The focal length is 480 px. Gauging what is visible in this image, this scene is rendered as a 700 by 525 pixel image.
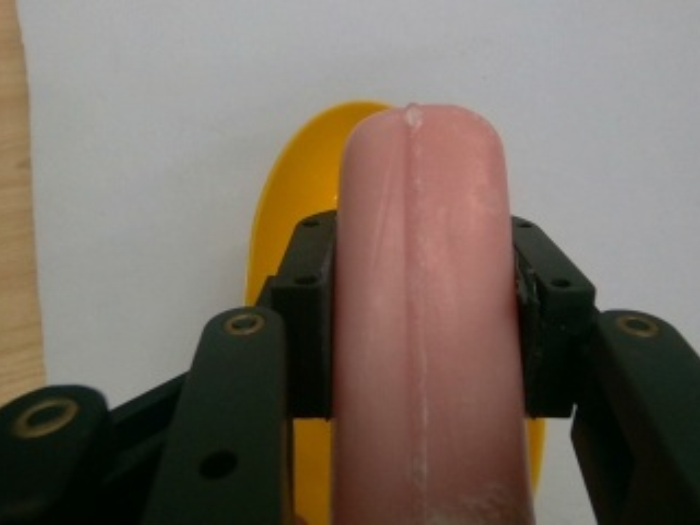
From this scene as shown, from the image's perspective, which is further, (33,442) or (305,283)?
(305,283)

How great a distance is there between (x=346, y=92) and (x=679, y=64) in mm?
163

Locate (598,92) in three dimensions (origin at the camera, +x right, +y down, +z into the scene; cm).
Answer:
(11.5, -7.9, 21.1)

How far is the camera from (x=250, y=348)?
72 mm

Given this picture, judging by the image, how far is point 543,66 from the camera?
8.50 inches

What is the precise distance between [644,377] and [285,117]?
6.94 inches

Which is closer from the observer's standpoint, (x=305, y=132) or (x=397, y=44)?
(x=305, y=132)

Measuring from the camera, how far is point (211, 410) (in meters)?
0.060

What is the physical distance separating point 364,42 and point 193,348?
6.00 inches

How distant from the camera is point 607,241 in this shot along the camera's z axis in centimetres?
18.6

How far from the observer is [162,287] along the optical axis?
0.179 meters

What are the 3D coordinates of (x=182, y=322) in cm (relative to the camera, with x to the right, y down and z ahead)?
(-6.0, 2.2, 17.4)

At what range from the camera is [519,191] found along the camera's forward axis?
0.193m

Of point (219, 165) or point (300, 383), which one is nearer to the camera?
point (300, 383)

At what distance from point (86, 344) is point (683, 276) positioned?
228 millimetres

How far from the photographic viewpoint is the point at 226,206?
0.624 ft

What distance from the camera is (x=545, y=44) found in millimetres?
220

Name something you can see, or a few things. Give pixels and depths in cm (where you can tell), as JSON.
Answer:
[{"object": "pink cylinder", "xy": [423, 305]}, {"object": "yellow-orange dish", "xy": [285, 206], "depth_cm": 13.6}]
